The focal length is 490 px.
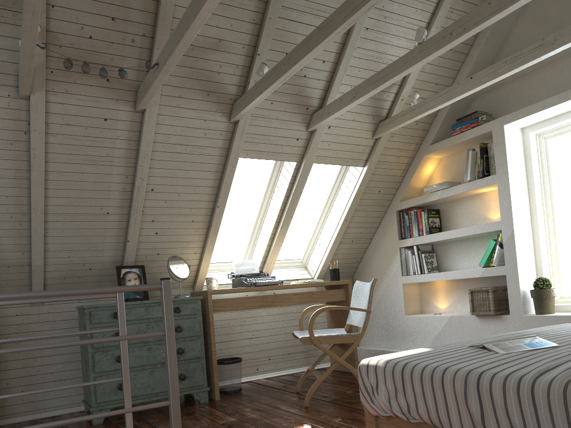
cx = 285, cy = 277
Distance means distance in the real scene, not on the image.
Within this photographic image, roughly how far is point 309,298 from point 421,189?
1.41 m

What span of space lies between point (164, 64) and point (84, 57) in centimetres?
54

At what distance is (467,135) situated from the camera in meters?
3.67

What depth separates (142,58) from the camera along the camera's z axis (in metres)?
2.71

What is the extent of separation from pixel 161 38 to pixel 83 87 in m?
0.51

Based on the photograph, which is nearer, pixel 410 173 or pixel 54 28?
pixel 54 28

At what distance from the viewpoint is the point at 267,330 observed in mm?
4416

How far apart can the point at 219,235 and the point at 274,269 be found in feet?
2.30

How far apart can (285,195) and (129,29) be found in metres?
1.64

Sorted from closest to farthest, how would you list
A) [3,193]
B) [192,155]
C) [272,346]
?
[3,193]
[192,155]
[272,346]

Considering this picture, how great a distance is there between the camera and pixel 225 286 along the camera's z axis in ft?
13.9

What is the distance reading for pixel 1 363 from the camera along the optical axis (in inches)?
133

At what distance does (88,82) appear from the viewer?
2671mm

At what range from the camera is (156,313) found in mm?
3357

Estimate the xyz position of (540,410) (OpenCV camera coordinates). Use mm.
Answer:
(669, 348, 1285)

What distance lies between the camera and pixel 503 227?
345 centimetres

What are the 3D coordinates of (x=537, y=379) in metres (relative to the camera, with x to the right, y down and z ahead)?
(0.68, 0.27, 1.32)

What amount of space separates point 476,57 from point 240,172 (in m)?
1.93

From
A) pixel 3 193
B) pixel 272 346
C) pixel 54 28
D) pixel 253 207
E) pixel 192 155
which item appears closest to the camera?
pixel 54 28

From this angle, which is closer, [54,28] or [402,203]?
[54,28]

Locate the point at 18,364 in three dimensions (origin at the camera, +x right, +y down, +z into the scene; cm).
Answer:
(-187, 60, 342)

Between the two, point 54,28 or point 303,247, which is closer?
point 54,28

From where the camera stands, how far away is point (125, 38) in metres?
2.60
